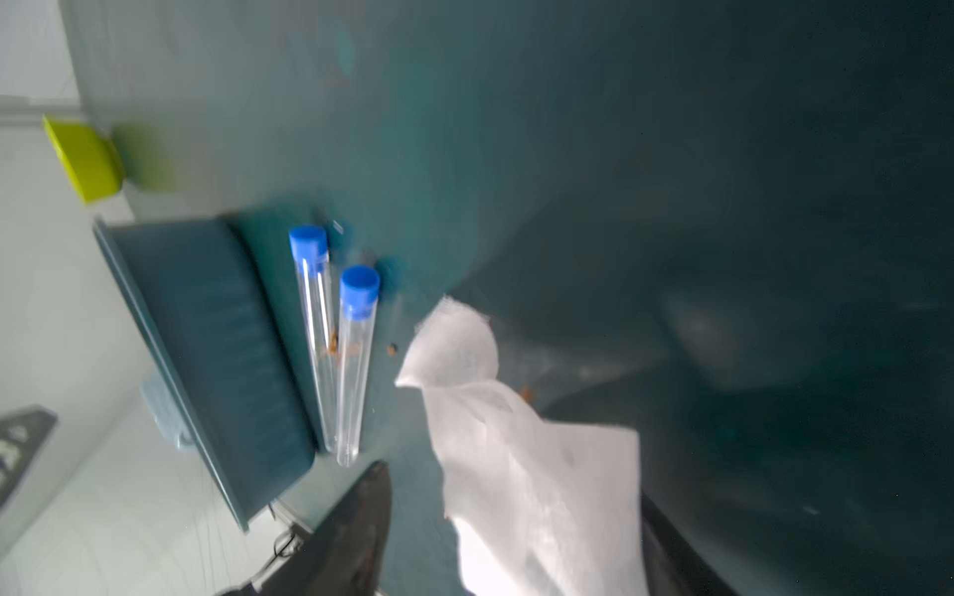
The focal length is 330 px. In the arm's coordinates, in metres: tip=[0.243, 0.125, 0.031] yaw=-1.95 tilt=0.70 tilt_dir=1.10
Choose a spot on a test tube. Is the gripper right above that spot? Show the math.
Test tube: at (309, 239)
Going straight down, the gripper lands at: (538, 426)
Error right in the image: about -0.123 m
Error up in the image: about 0.043 m
Image right, in the arm's axes = (cos(yaw), sin(yaw)) = (cos(-1.95), sin(-1.95)) = (-0.370, -0.929)
Image up, in the arm's axes = (-sin(yaw), cos(yaw)) = (0.929, -0.370)
Move = error right * image right + error up * image up = -0.123 * (-0.370, -0.929) + 0.043 * (0.929, -0.370) = (0.085, 0.098) m
Goal = tip + move = (0.243, 0.125) + (0.085, 0.098) = (0.328, 0.223) m
Length of the move = sqrt(0.085^2 + 0.098^2) = 0.130 m
Lined up (within 0.02 m)? 0.130 >= 0.02, so no
